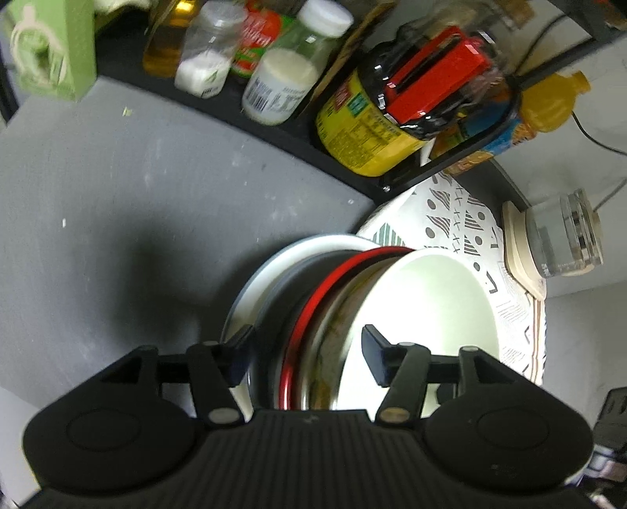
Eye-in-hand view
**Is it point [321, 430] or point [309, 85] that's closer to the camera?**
point [321, 430]

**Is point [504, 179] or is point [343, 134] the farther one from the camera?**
point [504, 179]

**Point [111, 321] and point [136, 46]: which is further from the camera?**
point [136, 46]

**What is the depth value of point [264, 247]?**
24.2 cm

